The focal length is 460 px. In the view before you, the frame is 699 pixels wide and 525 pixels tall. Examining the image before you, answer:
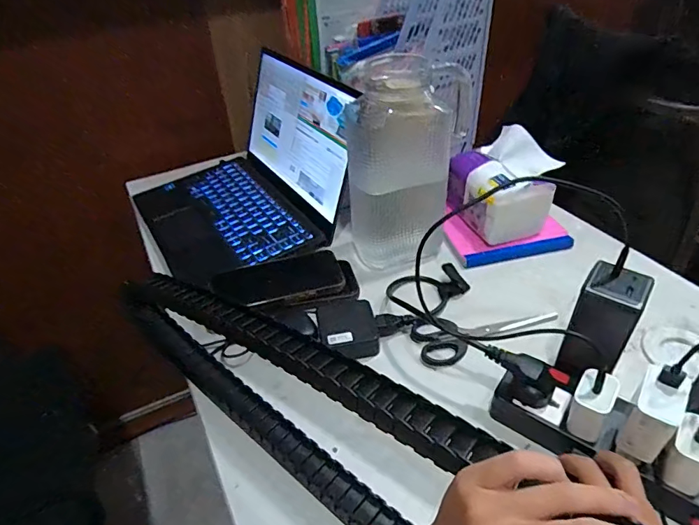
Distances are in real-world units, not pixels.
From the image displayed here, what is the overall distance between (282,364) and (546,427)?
269 mm

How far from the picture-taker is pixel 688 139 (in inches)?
34.68

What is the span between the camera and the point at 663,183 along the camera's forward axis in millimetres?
926

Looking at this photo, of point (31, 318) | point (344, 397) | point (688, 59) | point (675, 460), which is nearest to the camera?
point (675, 460)

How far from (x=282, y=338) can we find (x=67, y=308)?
788 millimetres

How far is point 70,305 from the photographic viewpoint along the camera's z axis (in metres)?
1.061

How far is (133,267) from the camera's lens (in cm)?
119.6

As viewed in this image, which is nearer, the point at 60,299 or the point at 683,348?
the point at 683,348

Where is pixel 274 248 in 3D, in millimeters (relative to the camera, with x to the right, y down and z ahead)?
(-109, -20, 662)

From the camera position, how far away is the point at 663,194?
3.053ft

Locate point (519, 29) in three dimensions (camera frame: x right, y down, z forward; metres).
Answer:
(0.381, -0.522, 1.031)

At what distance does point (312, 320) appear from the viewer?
54.1 centimetres

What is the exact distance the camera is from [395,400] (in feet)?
1.475

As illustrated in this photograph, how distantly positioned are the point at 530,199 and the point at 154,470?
45.84 inches

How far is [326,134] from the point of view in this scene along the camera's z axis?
2.217ft

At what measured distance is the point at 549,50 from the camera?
1.008m

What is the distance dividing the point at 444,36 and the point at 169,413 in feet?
4.162

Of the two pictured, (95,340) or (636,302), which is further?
(95,340)

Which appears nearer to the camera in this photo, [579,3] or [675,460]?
[675,460]

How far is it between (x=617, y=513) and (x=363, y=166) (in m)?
0.454

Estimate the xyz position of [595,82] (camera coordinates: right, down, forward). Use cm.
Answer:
(51.8, -37.8, 97.0)

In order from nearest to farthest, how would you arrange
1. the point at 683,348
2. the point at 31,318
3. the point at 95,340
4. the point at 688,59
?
the point at 683,348, the point at 688,59, the point at 31,318, the point at 95,340

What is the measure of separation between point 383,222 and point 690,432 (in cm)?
38.6
